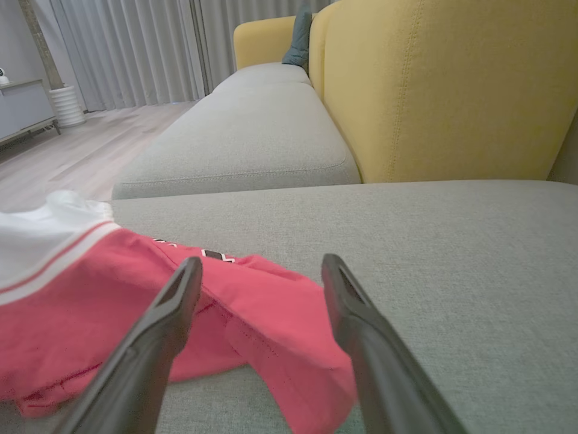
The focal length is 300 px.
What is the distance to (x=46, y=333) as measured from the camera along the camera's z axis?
0.182 metres

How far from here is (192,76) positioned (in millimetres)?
3505

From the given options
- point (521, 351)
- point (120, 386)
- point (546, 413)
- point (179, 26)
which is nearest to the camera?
point (120, 386)

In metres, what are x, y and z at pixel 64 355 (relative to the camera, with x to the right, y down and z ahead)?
(-0.154, 0.095, 0.179)

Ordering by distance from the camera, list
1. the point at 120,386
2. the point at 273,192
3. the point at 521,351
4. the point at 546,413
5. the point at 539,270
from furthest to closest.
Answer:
the point at 273,192 > the point at 539,270 > the point at 521,351 > the point at 546,413 > the point at 120,386

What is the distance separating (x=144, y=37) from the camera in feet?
10.823

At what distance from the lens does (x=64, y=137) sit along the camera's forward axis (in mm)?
2575

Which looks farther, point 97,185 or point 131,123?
point 131,123

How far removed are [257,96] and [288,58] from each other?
1321 mm

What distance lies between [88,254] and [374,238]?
25.7 cm

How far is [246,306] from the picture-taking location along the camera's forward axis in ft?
0.532

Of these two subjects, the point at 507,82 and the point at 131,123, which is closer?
the point at 507,82

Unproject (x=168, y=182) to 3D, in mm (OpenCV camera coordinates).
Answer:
(-258, -73, 618)

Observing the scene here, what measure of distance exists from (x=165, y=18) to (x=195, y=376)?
157.44 inches

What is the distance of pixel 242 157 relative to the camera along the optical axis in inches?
25.48

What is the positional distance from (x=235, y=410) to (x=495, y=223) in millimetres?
316

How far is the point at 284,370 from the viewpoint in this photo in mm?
168

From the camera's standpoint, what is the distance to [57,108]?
2.773 m

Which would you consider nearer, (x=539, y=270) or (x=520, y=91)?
(x=539, y=270)

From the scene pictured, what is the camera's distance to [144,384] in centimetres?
6.0

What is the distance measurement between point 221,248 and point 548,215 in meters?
0.361

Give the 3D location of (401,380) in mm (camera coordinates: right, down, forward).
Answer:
(24, 35, 63)

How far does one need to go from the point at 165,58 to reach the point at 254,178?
355.3 centimetres
